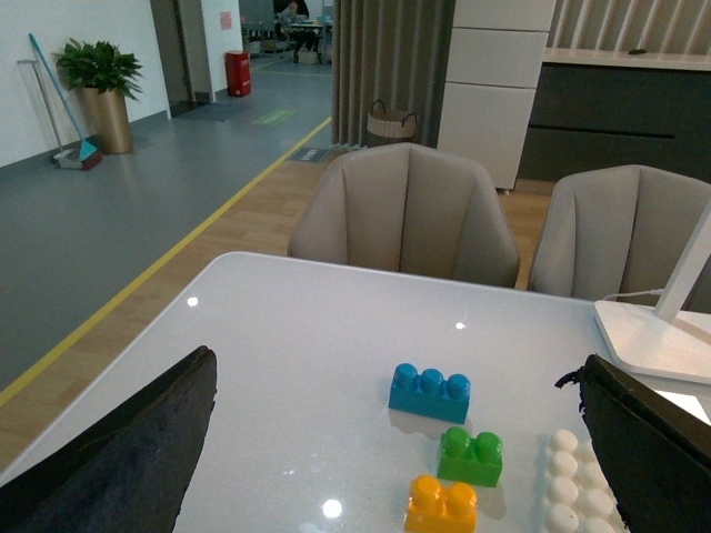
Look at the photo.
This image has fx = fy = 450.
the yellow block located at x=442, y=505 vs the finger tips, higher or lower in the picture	lower
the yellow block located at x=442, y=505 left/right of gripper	right
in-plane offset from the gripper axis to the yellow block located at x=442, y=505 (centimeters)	right by 7.0, down by 30.8
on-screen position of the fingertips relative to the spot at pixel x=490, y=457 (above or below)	above
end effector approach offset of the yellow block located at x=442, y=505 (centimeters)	15.9
